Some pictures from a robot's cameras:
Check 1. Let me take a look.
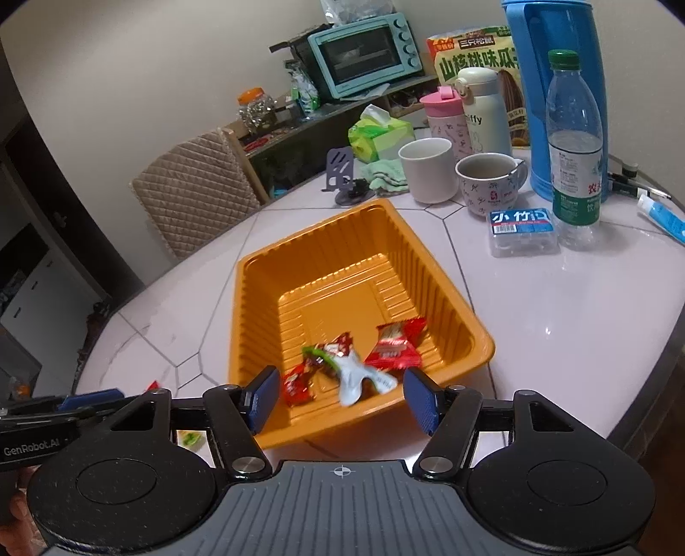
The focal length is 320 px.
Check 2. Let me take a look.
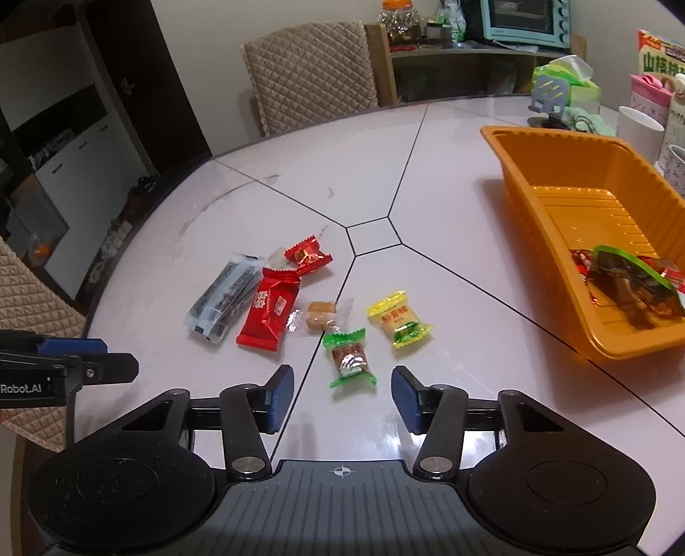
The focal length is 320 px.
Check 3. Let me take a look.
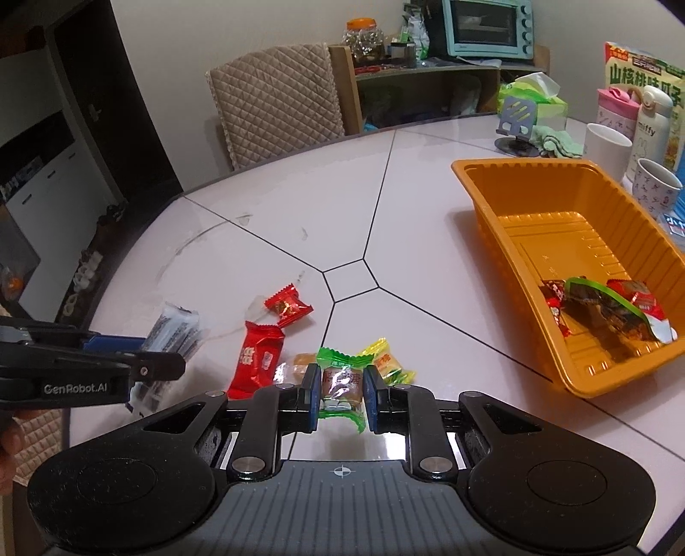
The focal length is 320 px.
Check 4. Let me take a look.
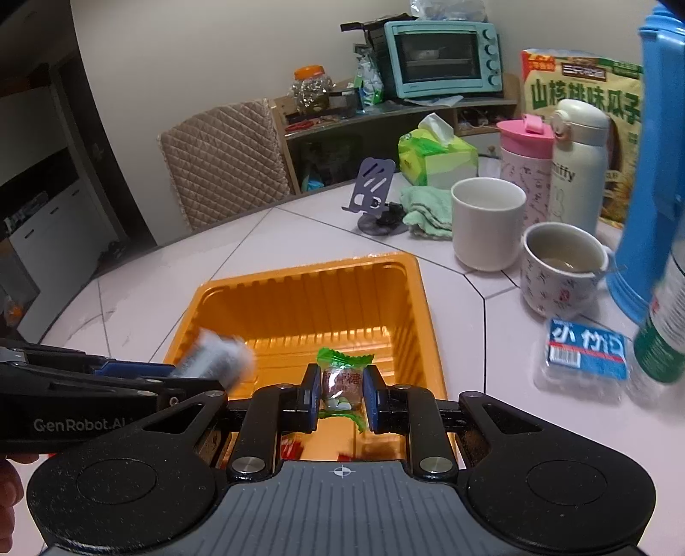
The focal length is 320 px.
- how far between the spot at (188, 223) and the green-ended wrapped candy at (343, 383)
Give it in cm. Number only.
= 119.6
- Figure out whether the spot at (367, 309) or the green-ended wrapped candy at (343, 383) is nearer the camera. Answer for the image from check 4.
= green-ended wrapped candy at (343, 383)
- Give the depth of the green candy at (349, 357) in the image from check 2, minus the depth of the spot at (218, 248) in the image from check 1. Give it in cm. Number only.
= -43.5
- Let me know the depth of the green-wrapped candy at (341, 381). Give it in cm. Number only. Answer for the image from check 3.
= 12.7
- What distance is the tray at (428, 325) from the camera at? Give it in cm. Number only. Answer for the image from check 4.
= 21.4
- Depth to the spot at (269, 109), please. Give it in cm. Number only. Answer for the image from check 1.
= 109.9
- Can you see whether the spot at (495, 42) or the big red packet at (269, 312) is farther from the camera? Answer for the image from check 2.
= spot at (495, 42)
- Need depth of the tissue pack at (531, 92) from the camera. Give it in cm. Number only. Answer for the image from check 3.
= 46.1
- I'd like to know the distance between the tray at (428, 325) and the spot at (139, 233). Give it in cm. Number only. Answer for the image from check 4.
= 332.4
